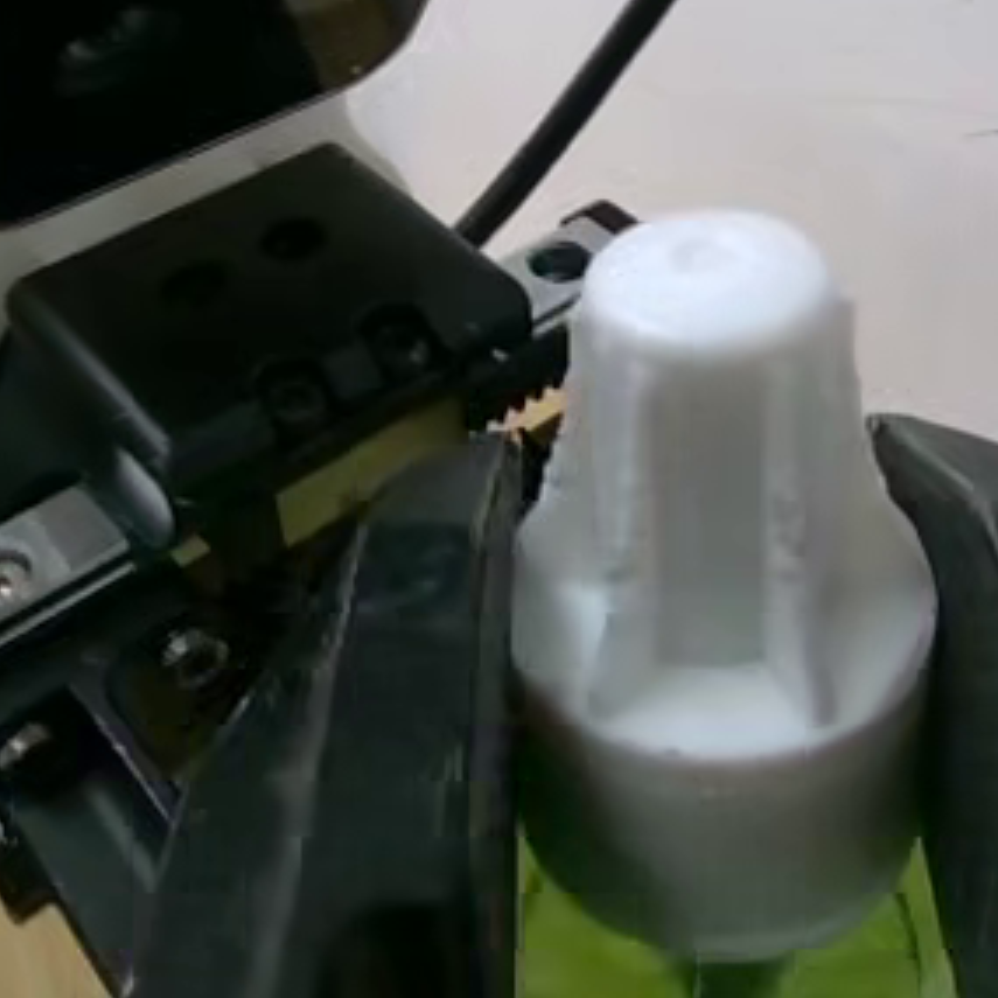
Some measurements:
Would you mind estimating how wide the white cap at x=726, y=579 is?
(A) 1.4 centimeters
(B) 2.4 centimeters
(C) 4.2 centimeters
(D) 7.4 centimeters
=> B
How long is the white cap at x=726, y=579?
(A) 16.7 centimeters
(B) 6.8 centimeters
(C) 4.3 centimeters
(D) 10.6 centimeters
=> C
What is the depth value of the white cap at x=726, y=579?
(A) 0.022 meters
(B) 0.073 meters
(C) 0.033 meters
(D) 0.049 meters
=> B
